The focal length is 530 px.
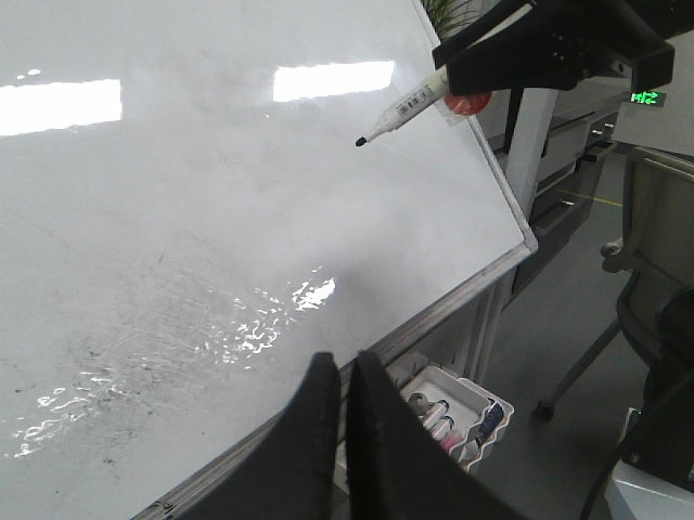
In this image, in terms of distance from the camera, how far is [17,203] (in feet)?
0.938

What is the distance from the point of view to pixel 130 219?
0.327 metres

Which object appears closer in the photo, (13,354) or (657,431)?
(13,354)

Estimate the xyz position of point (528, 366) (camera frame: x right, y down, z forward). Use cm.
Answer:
(64.0, 45.6, 190.5)

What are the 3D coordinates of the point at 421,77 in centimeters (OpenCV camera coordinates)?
(8.8, -19.3, 64.4)

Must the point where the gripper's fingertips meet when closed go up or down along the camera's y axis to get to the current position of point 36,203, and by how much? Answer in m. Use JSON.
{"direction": "up", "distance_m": 0.052}

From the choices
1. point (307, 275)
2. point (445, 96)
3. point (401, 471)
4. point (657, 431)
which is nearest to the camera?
point (401, 471)

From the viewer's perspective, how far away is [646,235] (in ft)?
4.057

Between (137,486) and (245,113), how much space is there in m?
0.270

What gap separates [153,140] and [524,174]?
50.5cm

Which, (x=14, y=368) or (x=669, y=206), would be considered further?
(x=669, y=206)

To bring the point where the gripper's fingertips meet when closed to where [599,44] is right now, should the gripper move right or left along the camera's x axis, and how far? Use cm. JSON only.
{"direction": "right", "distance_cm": 13.7}

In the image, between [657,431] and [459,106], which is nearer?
[459,106]

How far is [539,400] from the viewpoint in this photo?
5.748 ft

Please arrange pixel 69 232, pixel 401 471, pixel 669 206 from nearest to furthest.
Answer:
1. pixel 401 471
2. pixel 69 232
3. pixel 669 206

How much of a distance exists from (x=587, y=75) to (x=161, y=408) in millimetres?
308

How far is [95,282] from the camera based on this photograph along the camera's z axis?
0.301m

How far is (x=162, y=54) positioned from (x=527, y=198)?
1.699 feet

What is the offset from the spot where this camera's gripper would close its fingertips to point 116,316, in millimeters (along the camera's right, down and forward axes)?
(-129, 11, 185)

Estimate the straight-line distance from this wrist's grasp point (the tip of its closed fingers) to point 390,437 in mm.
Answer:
37

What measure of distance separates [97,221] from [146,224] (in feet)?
0.097

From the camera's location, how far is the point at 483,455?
0.677 meters

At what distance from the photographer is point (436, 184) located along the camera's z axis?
587 mm

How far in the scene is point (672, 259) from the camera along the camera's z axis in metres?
1.175

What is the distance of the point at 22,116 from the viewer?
0.302 meters

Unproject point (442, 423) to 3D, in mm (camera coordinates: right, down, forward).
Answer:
(105, 205, 594)
